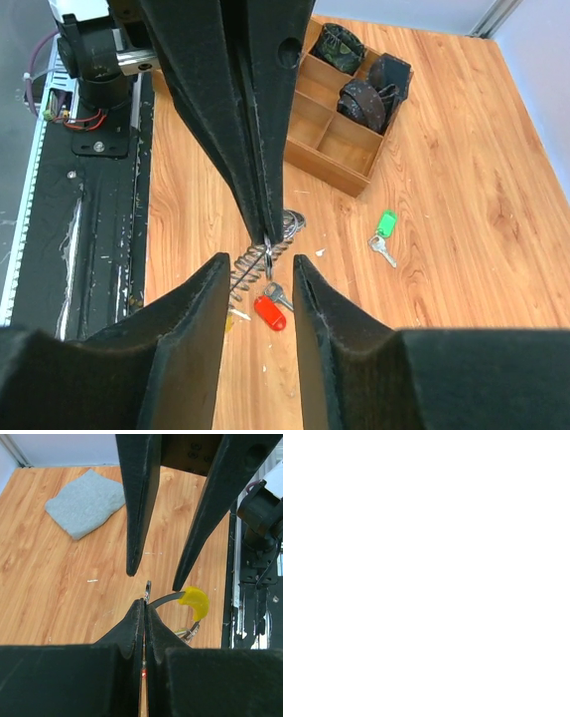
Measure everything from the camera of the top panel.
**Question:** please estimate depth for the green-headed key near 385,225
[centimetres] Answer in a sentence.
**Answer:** From where the picture was taken, the green-headed key near 385,225 is about 56.8 centimetres away.

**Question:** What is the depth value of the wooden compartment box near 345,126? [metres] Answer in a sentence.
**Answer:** The distance between the lens and the wooden compartment box near 345,126 is 0.591 metres.

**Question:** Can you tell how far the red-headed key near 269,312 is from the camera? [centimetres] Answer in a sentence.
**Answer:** The red-headed key near 269,312 lies at roughly 47.2 centimetres from the camera.

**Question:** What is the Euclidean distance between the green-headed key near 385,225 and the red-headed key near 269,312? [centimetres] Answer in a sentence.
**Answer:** From the green-headed key near 385,225 to the red-headed key near 269,312 it is 21.7 centimetres.

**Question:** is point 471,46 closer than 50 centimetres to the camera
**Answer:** No.

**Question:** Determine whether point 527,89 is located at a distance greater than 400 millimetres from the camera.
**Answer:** Yes.

